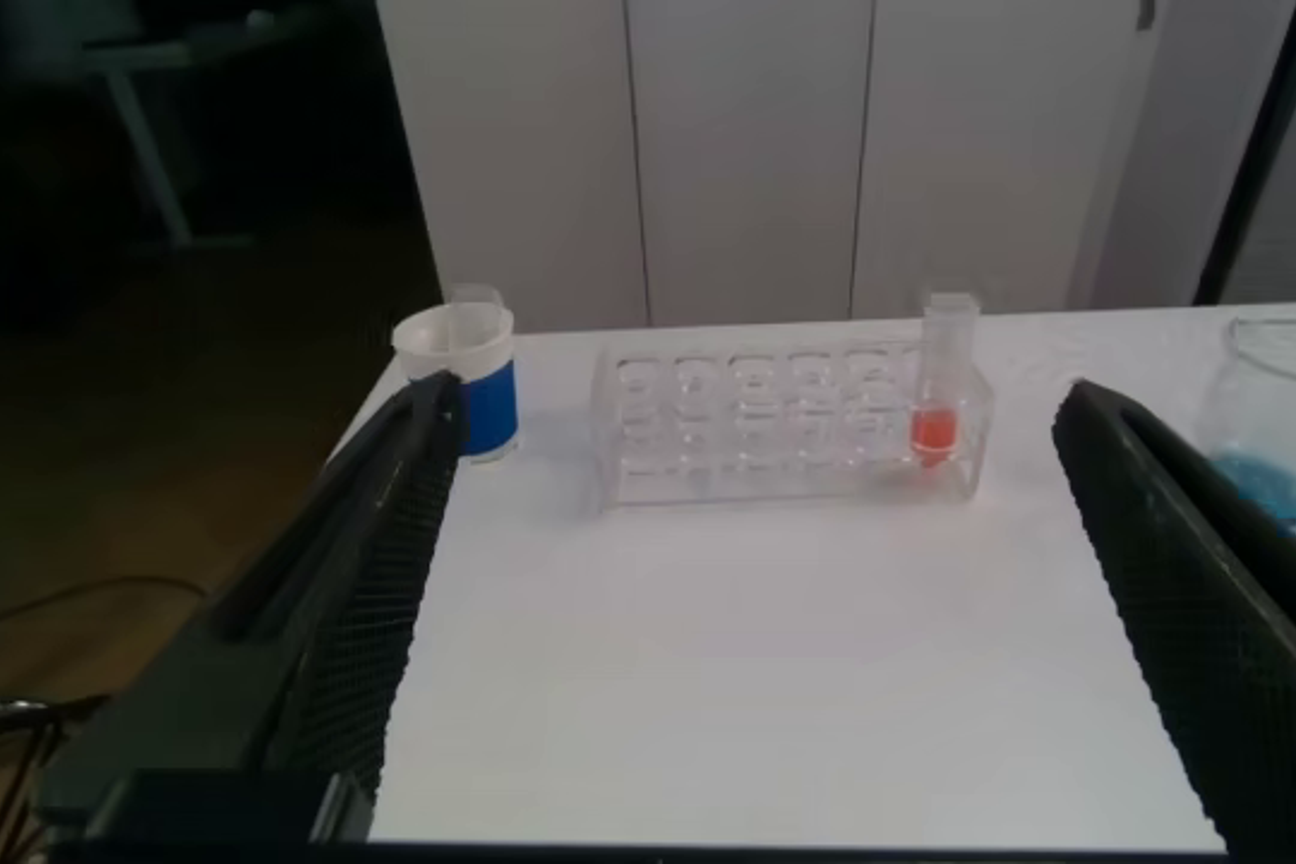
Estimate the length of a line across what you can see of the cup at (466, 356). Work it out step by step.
Real span ~ 9.9 cm
Endpoints: (434, 308), (517, 432)
Span in the image = sqrt((517 - 434)**2 + (432 - 308)**2) = 149 px
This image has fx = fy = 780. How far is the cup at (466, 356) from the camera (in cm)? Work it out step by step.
Distance = focal length * real span / span in the image = 780 * 9.9 / 149 = 51.8 cm
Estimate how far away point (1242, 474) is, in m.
0.439
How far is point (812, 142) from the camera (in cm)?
135.4
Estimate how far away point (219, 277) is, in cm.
285.6
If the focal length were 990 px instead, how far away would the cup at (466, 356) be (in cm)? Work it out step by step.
Distance = focal length * real span / span in the image = 990 * 9.9 / 149 = 65.8 cm
